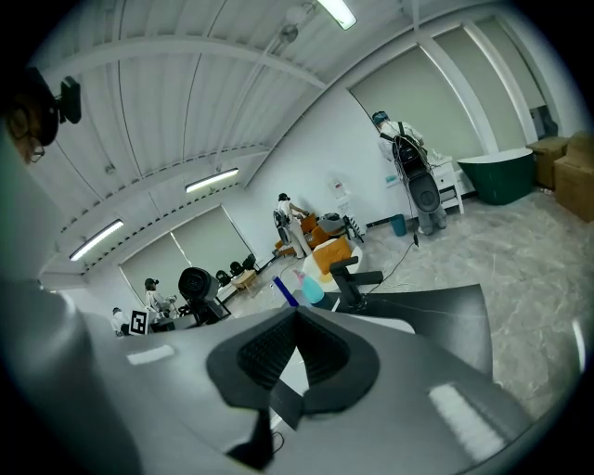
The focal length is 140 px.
Question: I wonder if point <339, 300> is further away from the camera than point <194, 164>. Answer yes or no.
Answer: No

Question: Who's farther from the camera here, point <190, 251> or point <380, 238>?
Answer: Point <190, 251>

Question: Find the distance between point <396, 223> and the camera. I need it in m.
Answer: 1.82 m

Question: Which is nearer in depth, point <264, 243> or point <205, 184>?
Answer: Point <205, 184>

Question: Any idea how far point <205, 184> is from point <339, 300> in m?
Answer: 3.08 m

Question: Give me the direct distance from point <194, 164> to point <380, 238>. I need it in m.
Answer: 3.56 m

